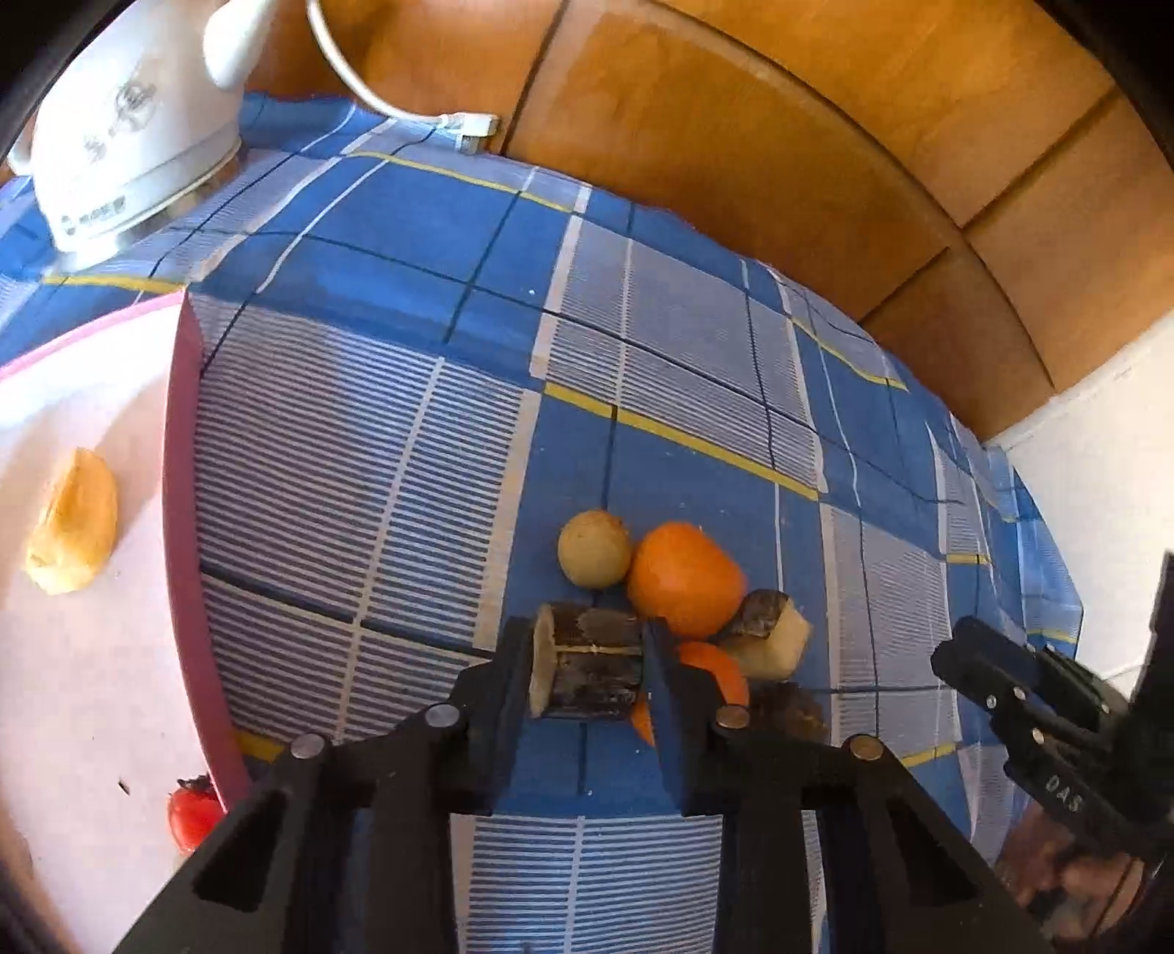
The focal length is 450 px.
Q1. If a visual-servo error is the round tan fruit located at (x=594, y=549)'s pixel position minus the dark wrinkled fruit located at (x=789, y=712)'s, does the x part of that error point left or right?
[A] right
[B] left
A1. B

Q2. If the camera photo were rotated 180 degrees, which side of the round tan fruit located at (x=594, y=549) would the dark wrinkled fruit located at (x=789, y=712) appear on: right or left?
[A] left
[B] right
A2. A

